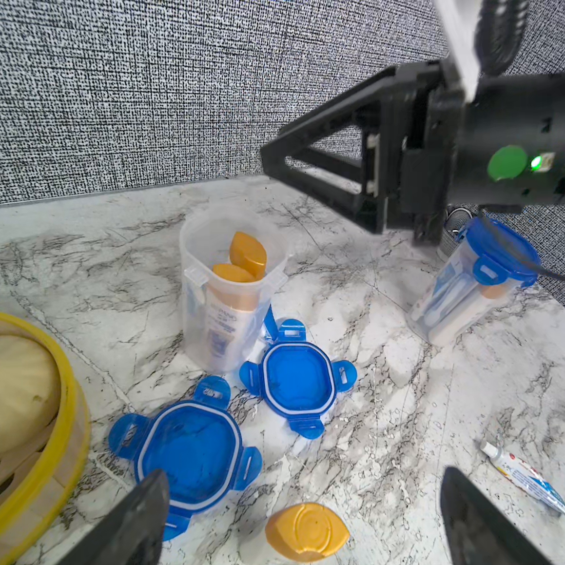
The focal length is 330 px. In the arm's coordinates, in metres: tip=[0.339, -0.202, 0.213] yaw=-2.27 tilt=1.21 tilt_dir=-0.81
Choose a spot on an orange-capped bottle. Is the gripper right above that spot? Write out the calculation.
Orange-capped bottle: at (306, 531)
Spot straight below the gripper: (218, 556)
Offset right in the image: about 0.031 m
Offset up in the image: about 0.001 m
Image right, in the arm's axes = (cos(yaw), sin(yaw)) = (cos(-2.27), sin(-2.27)) = (-0.644, -0.765)
Image up, in the arm's axes = (-sin(yaw), cos(yaw)) = (0.765, -0.644)
Move = offset right * image right + offset up * image up = 0.031 * (-0.644, -0.765) + 0.001 * (0.765, -0.644) = (-0.019, -0.024) m
Goal = tip + move = (0.339, -0.202) + (-0.019, -0.024) = (0.320, -0.226) m
Distance to move = sqrt((-0.019)^2 + (-0.024)^2) = 0.031 m
Lined up (within 0.02 m)? 0.031 >= 0.02, so no
